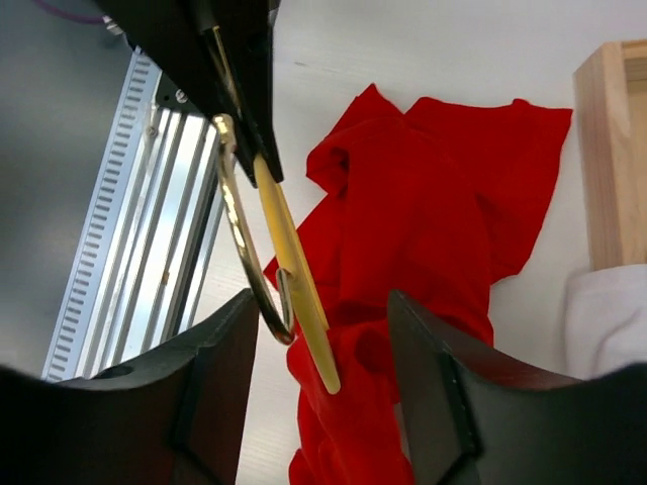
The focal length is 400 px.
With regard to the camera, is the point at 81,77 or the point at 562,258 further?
the point at 81,77

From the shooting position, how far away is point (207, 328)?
102 mm

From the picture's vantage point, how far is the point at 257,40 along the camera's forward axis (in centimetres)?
13.8

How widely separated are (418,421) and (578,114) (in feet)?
1.308

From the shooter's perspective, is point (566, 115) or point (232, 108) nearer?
point (232, 108)

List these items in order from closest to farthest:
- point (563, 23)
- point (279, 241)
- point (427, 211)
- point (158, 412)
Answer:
point (158, 412) → point (279, 241) → point (427, 211) → point (563, 23)

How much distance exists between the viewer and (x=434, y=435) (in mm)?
87

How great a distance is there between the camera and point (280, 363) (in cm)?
40.9

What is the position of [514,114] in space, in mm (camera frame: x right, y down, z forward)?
(185, -131, 389)

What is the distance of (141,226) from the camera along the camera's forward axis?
442mm

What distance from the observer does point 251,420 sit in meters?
0.410

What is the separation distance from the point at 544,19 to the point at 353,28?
0.195 m

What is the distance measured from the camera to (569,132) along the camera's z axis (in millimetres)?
388

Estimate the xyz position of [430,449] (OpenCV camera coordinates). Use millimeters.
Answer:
(24, 47, 91)

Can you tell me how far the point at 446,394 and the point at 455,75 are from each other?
0.403 m

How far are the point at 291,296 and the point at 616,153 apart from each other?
32.9 centimetres

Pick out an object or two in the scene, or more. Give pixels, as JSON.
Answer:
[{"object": "metal hook", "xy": [243, 253]}]

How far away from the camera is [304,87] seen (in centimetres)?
42.8
